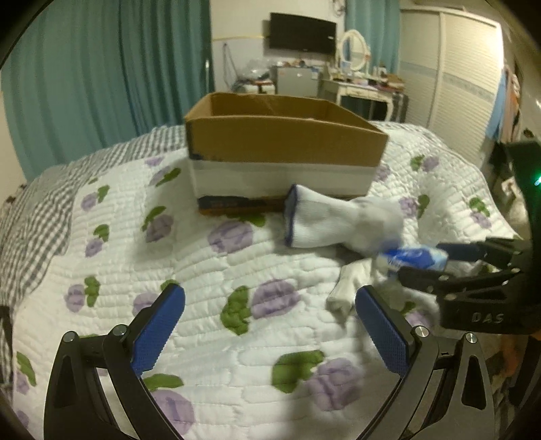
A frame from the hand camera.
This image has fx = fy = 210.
Q1. Could you work out the distance between the surface at x=127, y=187 and the surface at x=204, y=192?
[A] 18.7 inches
[B] 8.7 inches
A1. B

Q2. Distance between the surface at x=223, y=113 and the surface at x=272, y=78 please
[A] 64.4 inches
[B] 15.0 inches
[C] 31.0 inches
A2. A

Q3. Is the surface at x=204, y=192 less than 4.1 inches from the camera?
[A] Yes
[B] No
A3. B

Q4. Camera-to-surface at x=223, y=113 range?
[A] 12.1 inches
[B] 19.7 inches
[C] 4.6 inches
[D] 7.4 inches
A4. A

Q5. How far away does the surface at x=127, y=187 sit from the point where this was shot?
[A] 3.3 inches
[B] 12.3 inches
[C] 8.0 inches
[D] 5.2 inches
A5. B

Q6. 20 inches: is the surface at x=421, y=90 farther than that from the camera?
[A] No
[B] Yes
A6. B

Q7. What's the depth to the surface at x=272, y=78?
[A] 121.9 inches
[B] 58.9 inches
A7. B

Q8. Guess how far the surface at x=413, y=163 is from the lens.
[A] 6.2 inches
[B] 12.5 inches
[C] 3.1 inches
A8. B

